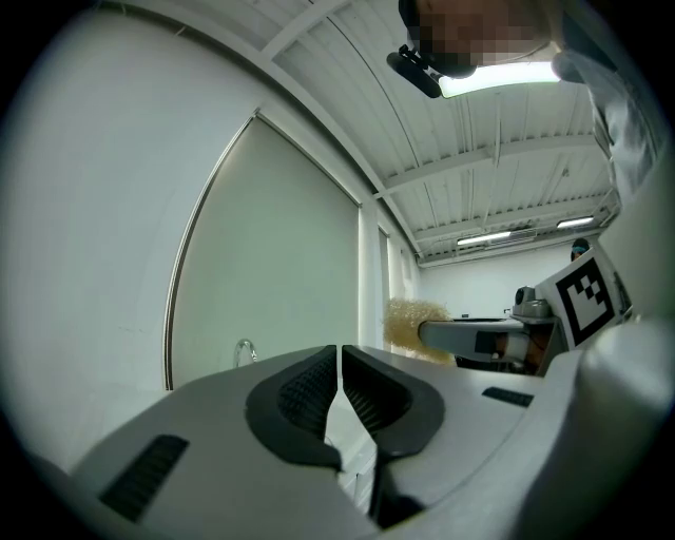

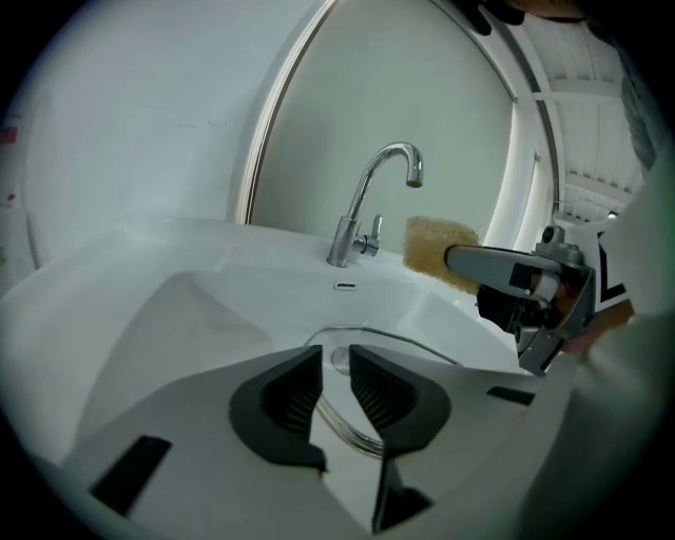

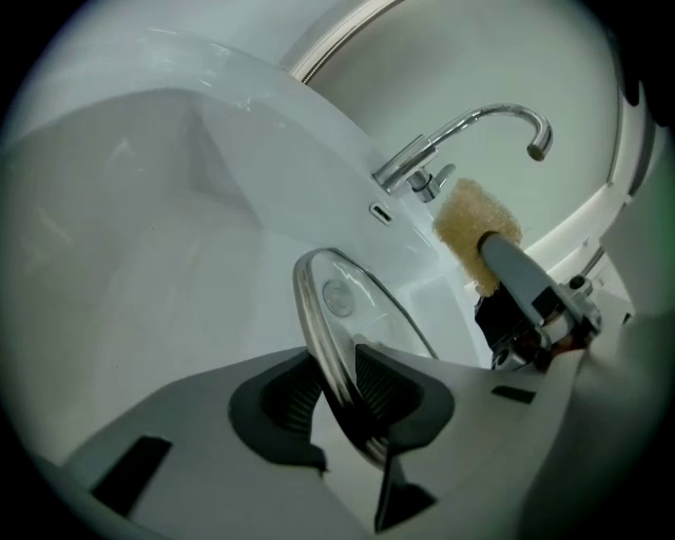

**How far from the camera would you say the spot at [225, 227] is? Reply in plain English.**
Depth: 0.16 metres.

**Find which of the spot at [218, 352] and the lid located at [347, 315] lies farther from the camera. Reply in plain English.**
I think the lid located at [347, 315].

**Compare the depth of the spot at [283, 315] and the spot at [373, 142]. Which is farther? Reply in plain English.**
Farther: the spot at [373, 142]

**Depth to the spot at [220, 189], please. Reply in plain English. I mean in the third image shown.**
Looks like 0.15 metres.

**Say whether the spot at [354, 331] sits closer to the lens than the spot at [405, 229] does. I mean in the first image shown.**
Yes

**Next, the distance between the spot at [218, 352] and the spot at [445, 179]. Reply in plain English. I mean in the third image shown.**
Somewhere around 0.42 metres.

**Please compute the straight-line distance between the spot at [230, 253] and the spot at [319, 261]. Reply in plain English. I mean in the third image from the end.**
0.67 metres

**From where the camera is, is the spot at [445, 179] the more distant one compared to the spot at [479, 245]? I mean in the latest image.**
Yes

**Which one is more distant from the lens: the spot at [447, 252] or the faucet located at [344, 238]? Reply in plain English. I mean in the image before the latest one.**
The more distant is the faucet located at [344, 238].

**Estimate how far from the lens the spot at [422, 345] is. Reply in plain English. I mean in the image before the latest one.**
About 0.38 metres.

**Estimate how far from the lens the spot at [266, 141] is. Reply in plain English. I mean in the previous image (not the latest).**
About 0.35 metres from the camera.

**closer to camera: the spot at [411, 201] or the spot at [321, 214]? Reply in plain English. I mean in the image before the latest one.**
The spot at [321, 214].

